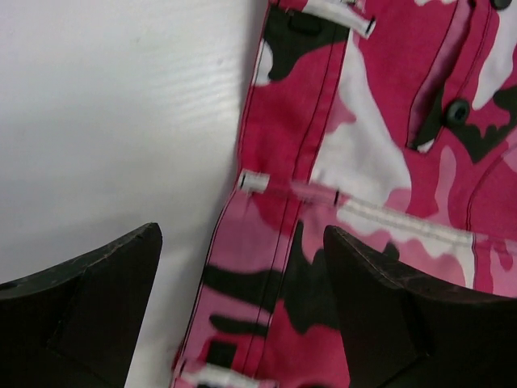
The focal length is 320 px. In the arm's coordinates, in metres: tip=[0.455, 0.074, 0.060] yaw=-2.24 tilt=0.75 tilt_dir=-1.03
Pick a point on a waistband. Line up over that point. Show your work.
Waistband: pixel (275, 242)
Going straight down, the gripper lands at: (227, 217)
Gap right in the image ≈ 0.027 m
Gap up in the image ≈ -0.016 m
Image right, in the arm's axes = (cos(yaw), sin(yaw)) = (cos(-2.24), sin(-2.24)) = (-0.620, -0.784)
Image up, in the arm's axes = (-sin(yaw), cos(yaw)) = (0.784, -0.620)
Move = gap right × image right + gap up × image up = 0.027 × (-0.620, -0.784) + (-0.016) × (0.784, -0.620) = (-0.029, -0.011) m
New position = tip + move = (0.455, 0.074) + (-0.029, -0.011) = (0.426, 0.063) m
Distance to move = √((-0.029)² + (-0.011)²) = 0.031 m
Lined up before moving (within 0.02 m)? 0.031 ≥ 0.02, so no
